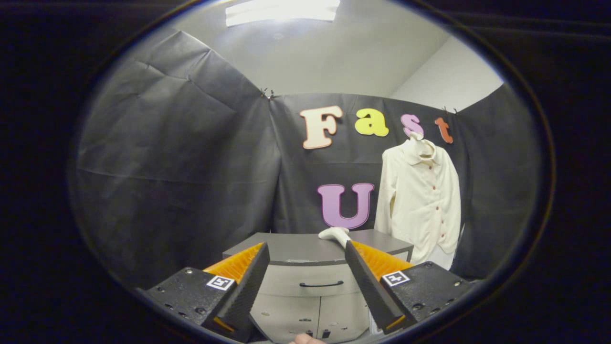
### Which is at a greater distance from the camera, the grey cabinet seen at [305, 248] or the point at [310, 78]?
The point at [310, 78].

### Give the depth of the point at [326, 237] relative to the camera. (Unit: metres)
0.51 meters.

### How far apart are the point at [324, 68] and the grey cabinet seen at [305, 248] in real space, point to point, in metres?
2.29 meters.

